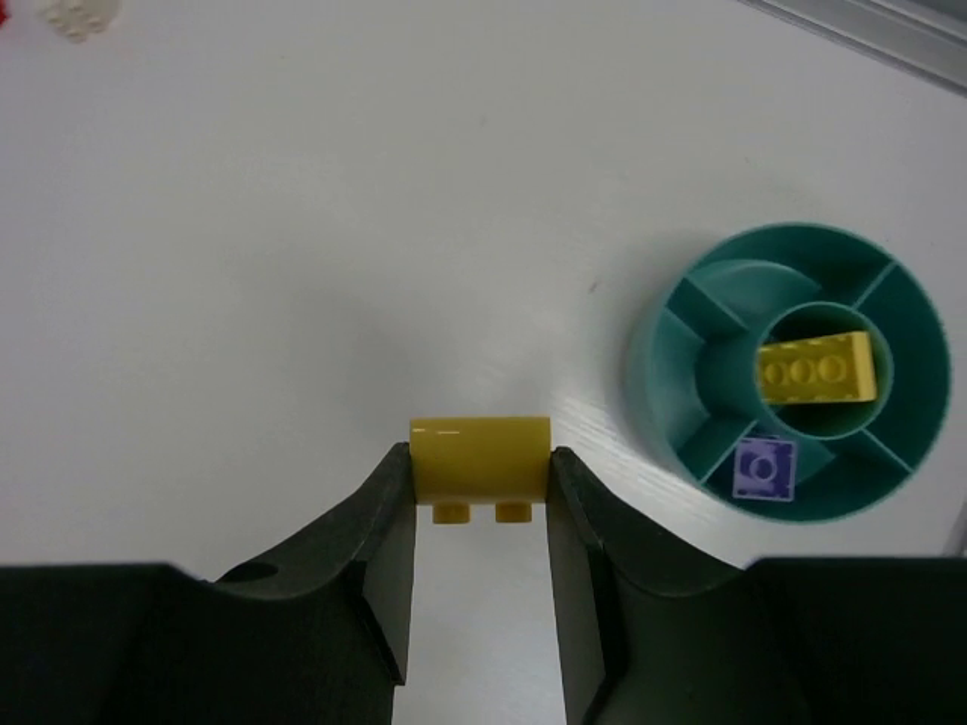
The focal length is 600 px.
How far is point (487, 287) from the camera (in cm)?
39.0
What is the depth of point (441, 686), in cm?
38.4
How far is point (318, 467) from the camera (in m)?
0.392
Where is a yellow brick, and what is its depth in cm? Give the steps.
Pixel: (481, 458)
Endpoints: (480, 419), (480, 503)
Span in pixels = 503 − 419 = 84 px
Physical span ≈ 2.1 cm
Distance from the camera = focal length × physical span ÷ span in pixels = 600 × 2.1 ÷ 84 = 15.0 cm
